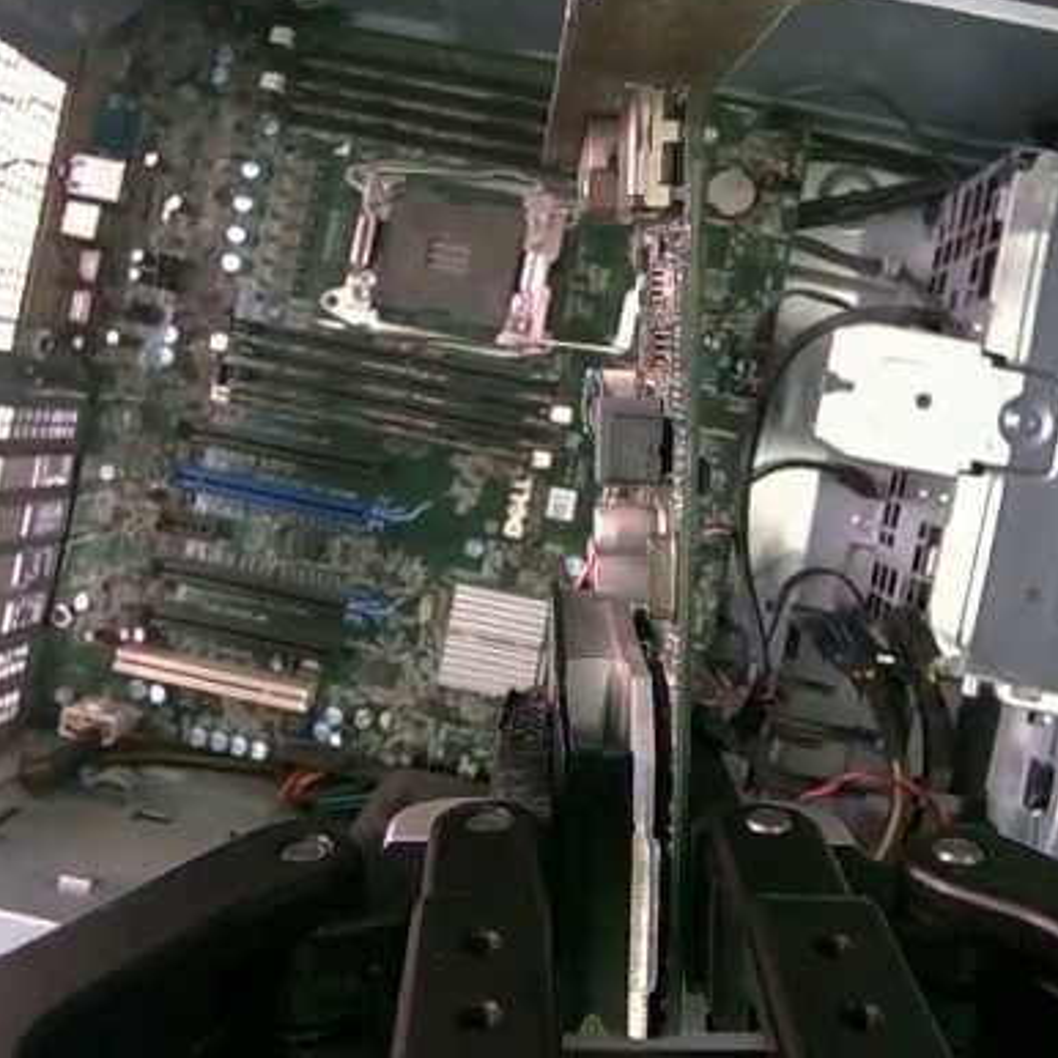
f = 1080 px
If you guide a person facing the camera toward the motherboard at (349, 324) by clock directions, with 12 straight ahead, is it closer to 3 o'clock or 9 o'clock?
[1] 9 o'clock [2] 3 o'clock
2
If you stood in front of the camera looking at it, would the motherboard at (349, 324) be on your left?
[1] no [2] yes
1
